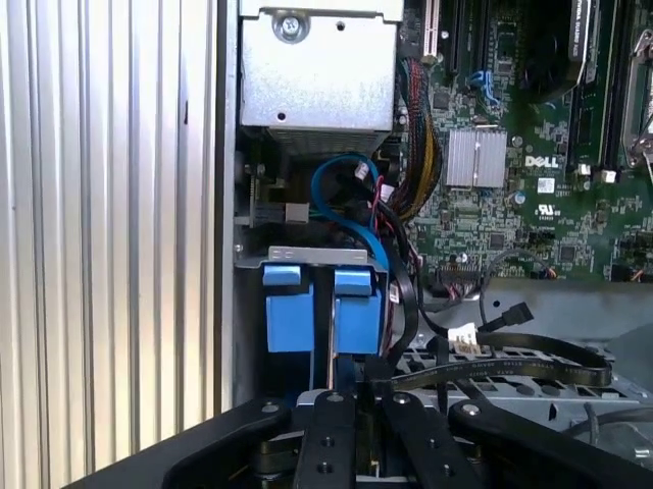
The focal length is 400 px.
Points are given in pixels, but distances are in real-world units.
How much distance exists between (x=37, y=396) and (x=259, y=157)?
1.030ft

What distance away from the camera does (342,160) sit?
23.1 cm

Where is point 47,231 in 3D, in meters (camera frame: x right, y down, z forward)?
(-0.231, -0.014, 0.329)

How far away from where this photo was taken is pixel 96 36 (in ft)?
1.039

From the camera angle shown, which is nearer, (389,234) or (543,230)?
(389,234)

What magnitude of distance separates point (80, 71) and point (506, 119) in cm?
33.7

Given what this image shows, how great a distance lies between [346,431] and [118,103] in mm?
327

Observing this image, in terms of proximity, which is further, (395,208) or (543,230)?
(543,230)

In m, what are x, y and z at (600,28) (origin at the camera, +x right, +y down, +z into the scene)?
(0.192, -0.155, 0.280)

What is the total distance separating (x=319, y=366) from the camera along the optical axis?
20.4 cm

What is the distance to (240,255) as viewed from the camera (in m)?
0.190

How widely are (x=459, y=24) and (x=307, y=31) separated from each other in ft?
0.598

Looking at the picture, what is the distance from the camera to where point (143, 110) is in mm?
323

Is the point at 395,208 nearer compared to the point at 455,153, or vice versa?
the point at 395,208

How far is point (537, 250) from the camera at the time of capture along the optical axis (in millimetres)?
317

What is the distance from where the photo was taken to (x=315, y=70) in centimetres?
16.3

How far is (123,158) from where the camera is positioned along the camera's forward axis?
0.325 metres

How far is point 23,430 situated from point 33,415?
1.6 centimetres

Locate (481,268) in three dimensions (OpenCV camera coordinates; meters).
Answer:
(0.122, 0.015, 0.318)

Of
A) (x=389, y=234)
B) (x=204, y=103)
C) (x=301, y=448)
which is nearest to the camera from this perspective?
(x=301, y=448)

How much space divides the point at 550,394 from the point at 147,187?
1.081ft

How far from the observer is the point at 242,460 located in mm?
100

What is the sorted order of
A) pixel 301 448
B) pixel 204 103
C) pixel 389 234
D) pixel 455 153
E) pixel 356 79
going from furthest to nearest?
pixel 204 103, pixel 455 153, pixel 389 234, pixel 356 79, pixel 301 448
